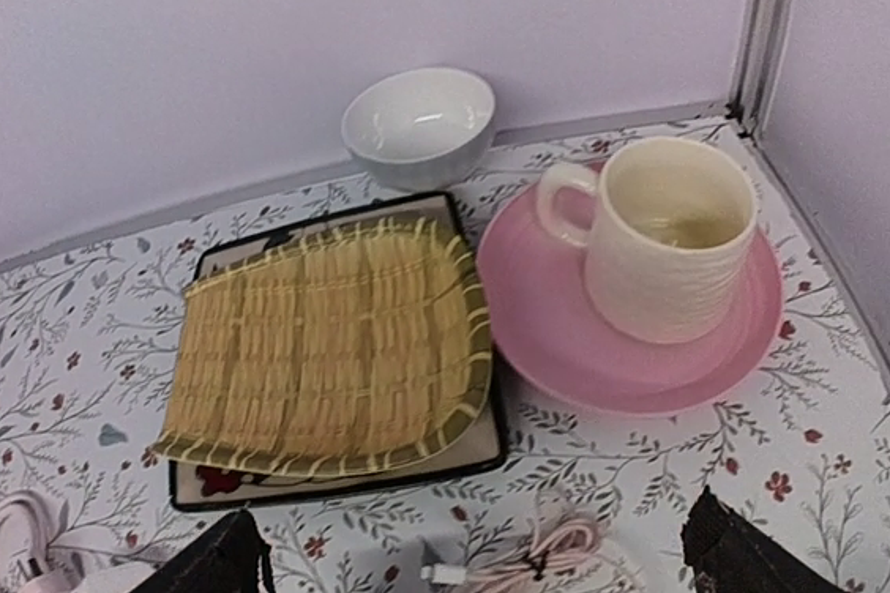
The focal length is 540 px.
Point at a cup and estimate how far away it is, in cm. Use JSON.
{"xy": [643, 240], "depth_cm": 25.5}
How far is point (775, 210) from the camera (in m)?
0.37
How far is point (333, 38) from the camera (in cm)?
39.3
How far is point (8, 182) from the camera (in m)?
0.42
